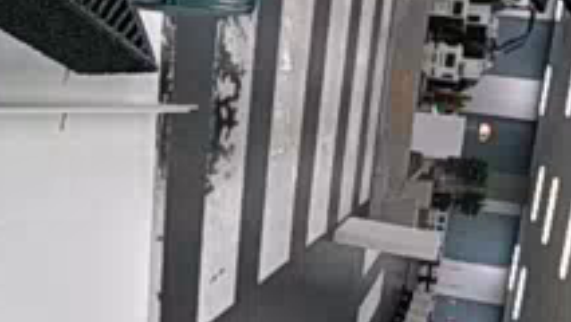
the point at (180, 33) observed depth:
2.18 meters
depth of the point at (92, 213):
0.54 meters
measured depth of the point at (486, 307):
13.14 meters
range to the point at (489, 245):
13.12 meters
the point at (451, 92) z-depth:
10.28 meters
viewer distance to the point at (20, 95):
0.46 meters
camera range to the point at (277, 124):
3.25 meters
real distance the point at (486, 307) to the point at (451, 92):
5.78 meters
